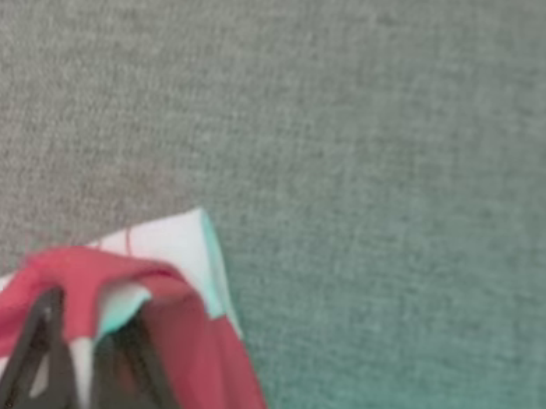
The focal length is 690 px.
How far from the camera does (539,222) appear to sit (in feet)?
0.435

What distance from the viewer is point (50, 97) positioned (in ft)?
0.452

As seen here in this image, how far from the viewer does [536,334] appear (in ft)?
0.422

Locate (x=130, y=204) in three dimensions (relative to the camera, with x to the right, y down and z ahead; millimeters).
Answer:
(-27, 0, 133)

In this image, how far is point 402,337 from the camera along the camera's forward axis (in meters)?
0.128

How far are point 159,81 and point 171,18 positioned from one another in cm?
1.4

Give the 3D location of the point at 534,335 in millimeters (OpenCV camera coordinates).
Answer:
(41, 21, 129)

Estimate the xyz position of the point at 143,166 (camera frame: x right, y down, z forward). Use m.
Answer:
(-0.025, -0.007, 0.134)

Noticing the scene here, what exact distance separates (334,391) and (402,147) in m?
0.045

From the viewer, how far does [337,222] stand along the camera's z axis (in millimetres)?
132

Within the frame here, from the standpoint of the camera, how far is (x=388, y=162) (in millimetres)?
135

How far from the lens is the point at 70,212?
132mm

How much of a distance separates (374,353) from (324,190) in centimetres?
2.9

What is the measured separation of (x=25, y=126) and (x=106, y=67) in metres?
0.021

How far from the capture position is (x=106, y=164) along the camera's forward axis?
0.441ft

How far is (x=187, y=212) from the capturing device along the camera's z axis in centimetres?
13.2

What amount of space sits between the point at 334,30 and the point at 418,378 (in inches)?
2.55
